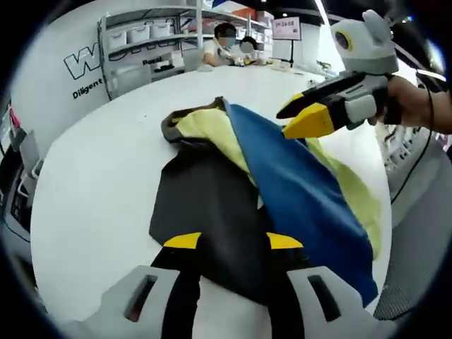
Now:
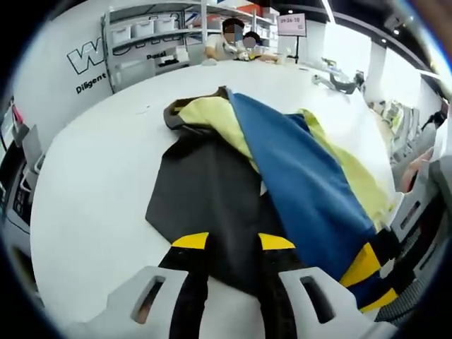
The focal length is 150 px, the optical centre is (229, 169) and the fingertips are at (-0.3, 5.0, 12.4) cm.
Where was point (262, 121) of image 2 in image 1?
[259, 134]
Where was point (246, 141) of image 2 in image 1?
[244, 155]
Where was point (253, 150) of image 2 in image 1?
[250, 164]
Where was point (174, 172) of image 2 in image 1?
[174, 188]
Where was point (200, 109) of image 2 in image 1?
[198, 122]
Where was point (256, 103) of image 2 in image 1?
[253, 115]
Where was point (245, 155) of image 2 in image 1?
[243, 169]
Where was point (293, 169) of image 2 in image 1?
[289, 182]
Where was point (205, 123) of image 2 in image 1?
[203, 136]
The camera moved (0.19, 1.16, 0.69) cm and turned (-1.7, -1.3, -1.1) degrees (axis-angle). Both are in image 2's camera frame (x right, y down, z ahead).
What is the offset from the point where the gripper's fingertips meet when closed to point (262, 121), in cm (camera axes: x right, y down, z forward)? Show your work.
In image 1: (259, 134)
Lens distortion: small
Without the rotation = (259, 134) rotated by (1.7, 1.3, 1.1) degrees = (264, 130)
Parallax in y = 130 - 121 = 9 px, too small to triangulate
Depth by eye ≈ 21.5 cm
Right of the camera ≈ 4.9 cm
Down from the camera ≈ -7.3 cm
From the fingertips = (right, down, depth) - fingertips = (4.9, -7.3, 21.5) - (-0.3, 5.0, 12.4) = (5.2, -12.3, 9.1) cm
Between the fingers? no
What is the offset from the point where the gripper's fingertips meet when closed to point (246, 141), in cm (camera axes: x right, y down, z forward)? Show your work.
In image 1: (244, 155)
Lens distortion: small
Without the rotation = (244, 155) rotated by (1.7, 1.3, 1.1) degrees = (248, 151)
Parallax in y = 151 - 141 = 10 px
Pixels from centre = 151 - 169 = -18 px
Depth = (focal length * move down - pixels from centre * move ahead) / parallax = (150 * 1.16 - (-18) * 0.69) / 10 = (174 - (-12.42)) / 10 = 186.42 / 10 = 18.6 cm
Right of the camera = (x - centre x) * depth / focal length = (246 - 229) * 18.6 / 150 = 2.1 cm
Down from the camera = (y - centre y) * depth / focal length = (141 - 169) * 18.6 / 150 = -3.5 cm
From the fingertips = (right, down, depth) - fingertips = (2.1, -3.5, 18.6) - (-0.3, 5.0, 12.4) = (2.4, -8.5, 6.2) cm
Between the fingers? no
